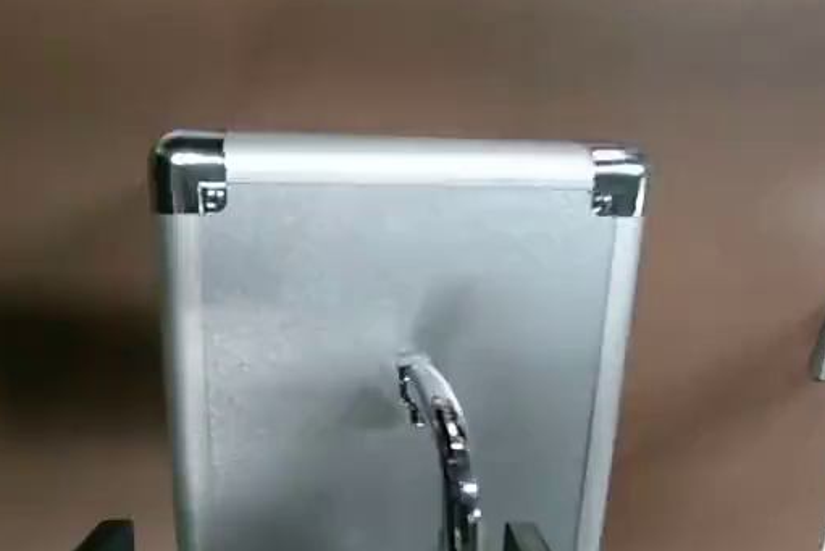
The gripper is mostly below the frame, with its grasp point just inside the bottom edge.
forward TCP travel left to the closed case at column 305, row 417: 2.0 in.
